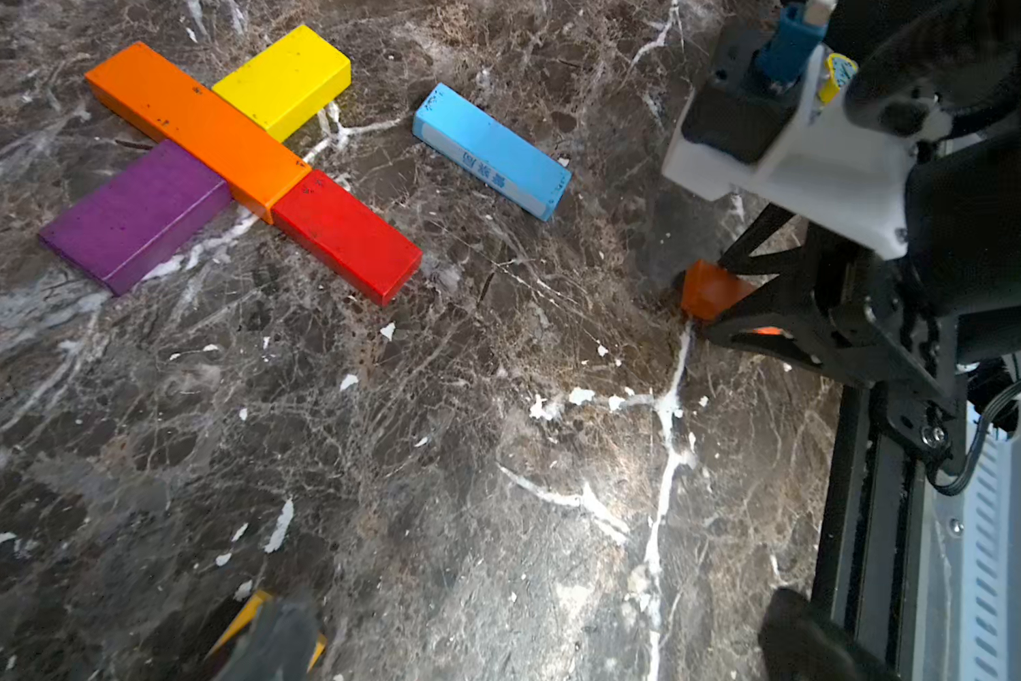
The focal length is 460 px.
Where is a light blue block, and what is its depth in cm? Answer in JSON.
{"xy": [490, 151], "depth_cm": 24.8}
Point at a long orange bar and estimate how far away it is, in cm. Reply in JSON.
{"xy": [197, 124], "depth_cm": 20.0}
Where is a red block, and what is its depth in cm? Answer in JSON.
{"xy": [345, 236], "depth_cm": 20.6}
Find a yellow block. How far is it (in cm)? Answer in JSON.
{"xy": [282, 82], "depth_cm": 22.0}
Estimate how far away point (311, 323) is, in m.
0.204
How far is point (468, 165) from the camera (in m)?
0.252
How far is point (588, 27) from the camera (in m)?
0.332
